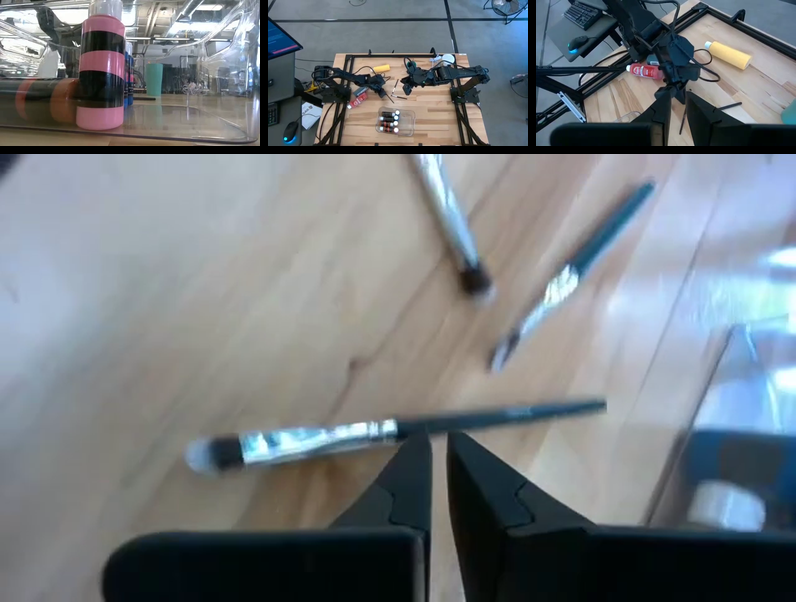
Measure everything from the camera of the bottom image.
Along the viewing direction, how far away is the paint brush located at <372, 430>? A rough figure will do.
11 cm, roughly.
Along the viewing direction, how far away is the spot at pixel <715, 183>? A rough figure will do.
24 cm, roughly.
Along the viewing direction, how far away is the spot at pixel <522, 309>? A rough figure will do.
15 cm, roughly.
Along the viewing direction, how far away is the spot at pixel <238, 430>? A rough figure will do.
9 cm, roughly.
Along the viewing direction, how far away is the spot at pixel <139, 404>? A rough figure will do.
8 cm, roughly.
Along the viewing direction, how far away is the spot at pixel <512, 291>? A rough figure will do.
15 cm, roughly.
